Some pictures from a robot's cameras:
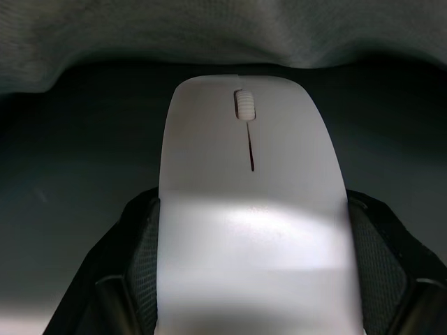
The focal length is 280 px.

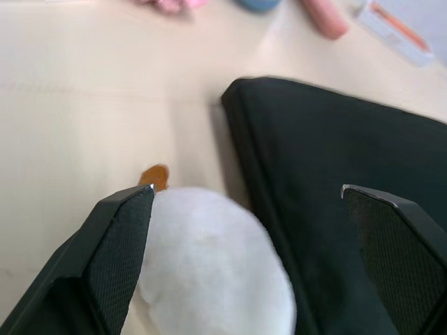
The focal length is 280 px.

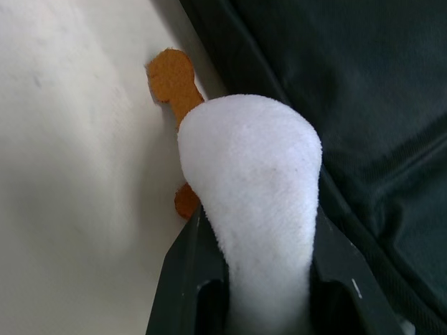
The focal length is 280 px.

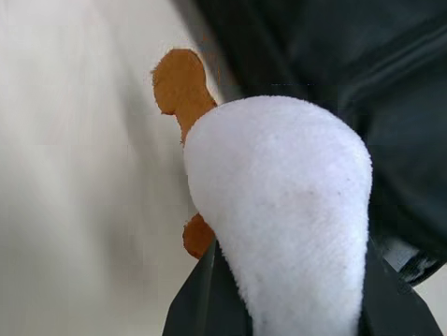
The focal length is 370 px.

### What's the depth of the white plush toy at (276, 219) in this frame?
about 5.9 cm

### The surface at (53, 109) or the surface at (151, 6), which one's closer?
the surface at (53, 109)

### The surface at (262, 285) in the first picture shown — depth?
about 7.1 cm

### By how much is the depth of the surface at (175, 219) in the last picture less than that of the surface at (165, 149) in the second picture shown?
3.9 cm

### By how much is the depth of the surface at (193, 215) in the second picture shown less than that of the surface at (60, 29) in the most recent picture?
2.5 cm

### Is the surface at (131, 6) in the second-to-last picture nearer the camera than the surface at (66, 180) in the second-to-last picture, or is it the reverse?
the surface at (66, 180) in the second-to-last picture

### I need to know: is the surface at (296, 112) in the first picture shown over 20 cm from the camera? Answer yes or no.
no

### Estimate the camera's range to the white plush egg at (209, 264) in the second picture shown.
about 11.5 cm

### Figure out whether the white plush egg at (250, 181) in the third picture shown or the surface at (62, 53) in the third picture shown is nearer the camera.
the white plush egg at (250, 181) in the third picture shown

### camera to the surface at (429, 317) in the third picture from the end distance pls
about 6.0 cm

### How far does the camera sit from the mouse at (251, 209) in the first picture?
about 7.6 cm

